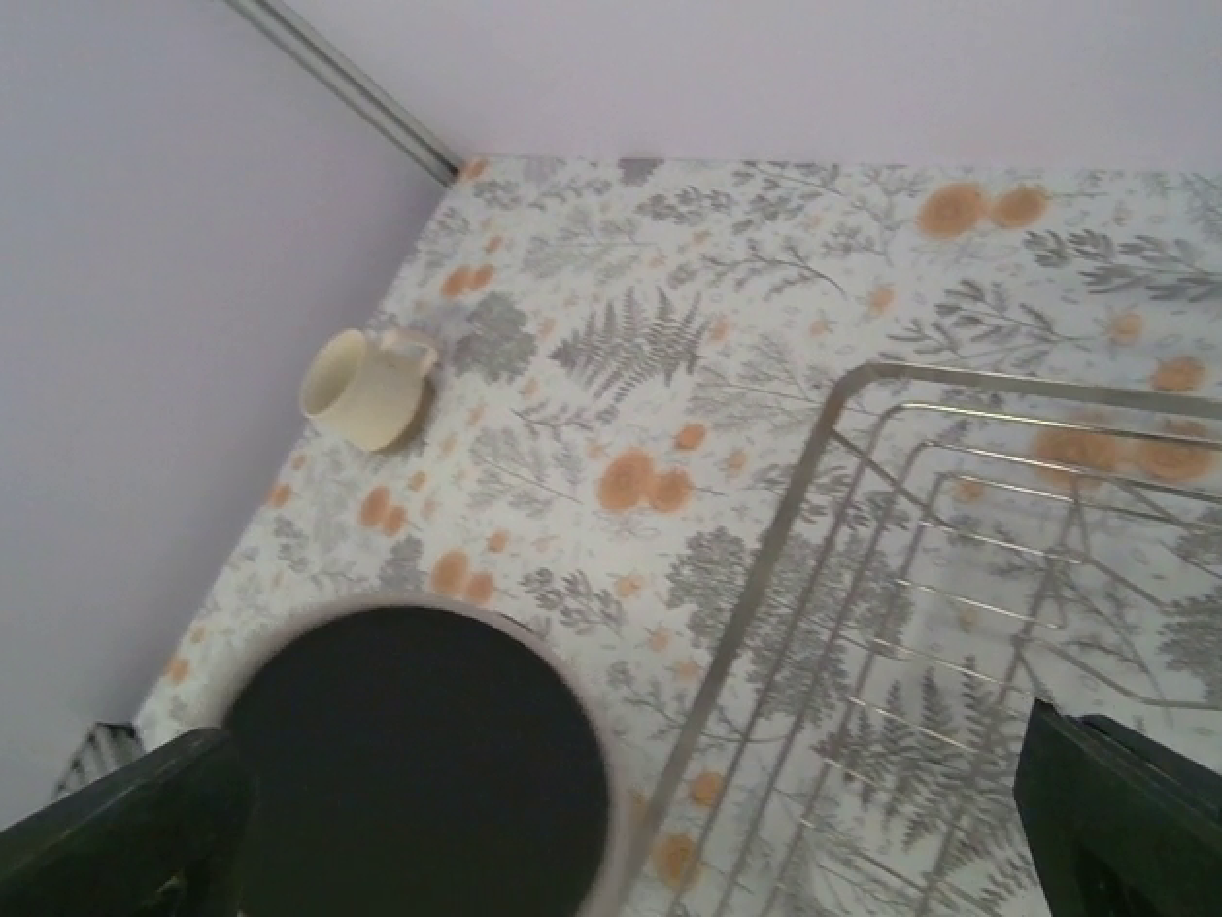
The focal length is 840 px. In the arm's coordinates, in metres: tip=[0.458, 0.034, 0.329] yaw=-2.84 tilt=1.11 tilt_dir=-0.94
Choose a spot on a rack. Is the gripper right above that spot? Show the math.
Rack: at (1151, 558)
Spot straight below the gripper: below the image
Error right in the image ≈ 0.052 m
Error up in the image ≈ 0.144 m
Image right, in the arm's axes = (cos(yaw), sin(yaw)) = (cos(-2.84), sin(-2.84)) = (-0.955, -0.297)
Image up, in the arm's axes = (-sin(yaw), cos(yaw)) = (0.297, -0.955)
Move = error right * image right + error up * image up = 0.052 * (-0.955, -0.297) + 0.144 * (0.297, -0.955) = (-0.007, -0.153) m
New position = tip + move = (0.458, 0.034) + (-0.007, -0.153) = (0.451, -0.119) m
Distance to move = sqrt((-0.007)^2 + (-0.153)^2) = 0.153 m
Lined up (within 0.02 m)? 0.153 >= 0.02, so no
